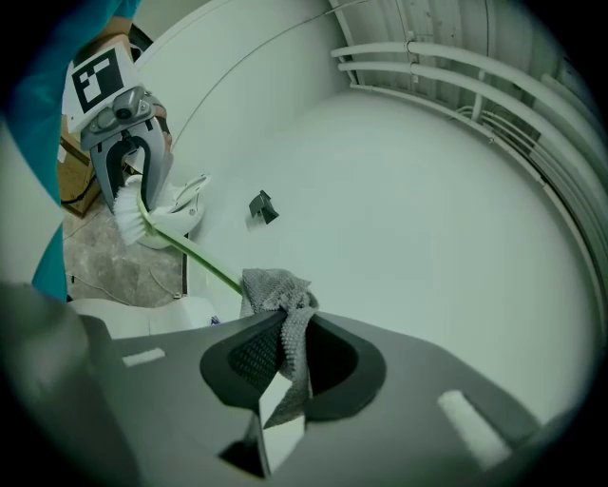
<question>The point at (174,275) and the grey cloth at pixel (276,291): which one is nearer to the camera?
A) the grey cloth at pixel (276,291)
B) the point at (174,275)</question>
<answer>A</answer>
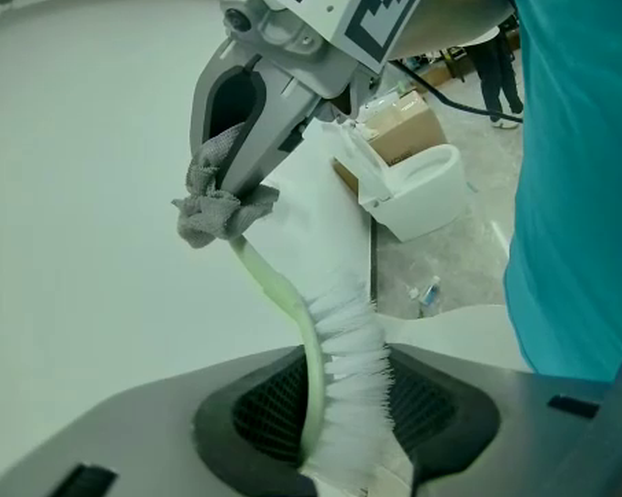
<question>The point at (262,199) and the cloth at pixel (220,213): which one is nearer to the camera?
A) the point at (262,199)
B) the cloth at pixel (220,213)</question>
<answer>B</answer>
